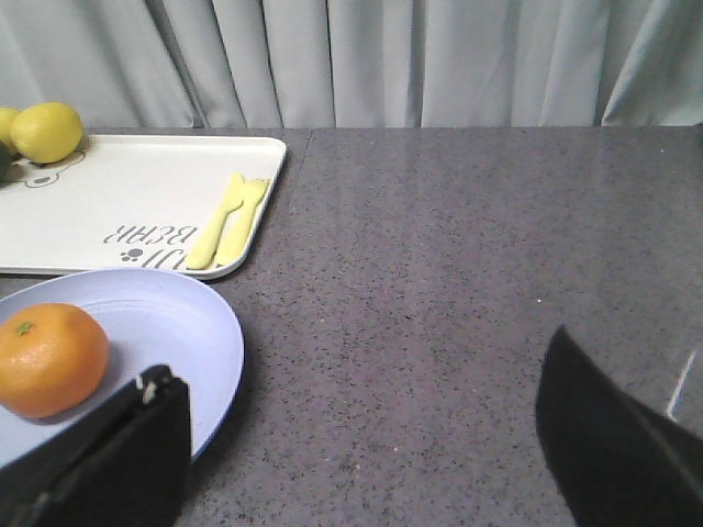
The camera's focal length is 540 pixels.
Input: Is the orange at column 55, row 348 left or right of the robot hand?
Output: I'd say left.
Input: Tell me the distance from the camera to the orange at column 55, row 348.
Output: The orange at column 55, row 348 sits about 0.336 m away.
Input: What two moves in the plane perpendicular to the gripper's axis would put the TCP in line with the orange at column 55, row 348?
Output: Shift 0.184 m to the left and 0.103 m down.
